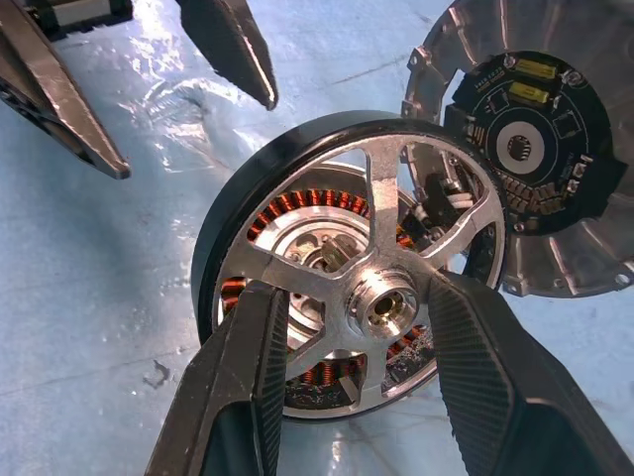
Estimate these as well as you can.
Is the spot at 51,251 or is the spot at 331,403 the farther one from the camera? the spot at 51,251
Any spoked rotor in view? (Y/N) Y
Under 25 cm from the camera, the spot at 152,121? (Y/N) Y
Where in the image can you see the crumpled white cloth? not in this picture
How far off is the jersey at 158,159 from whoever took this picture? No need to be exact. no jersey in view
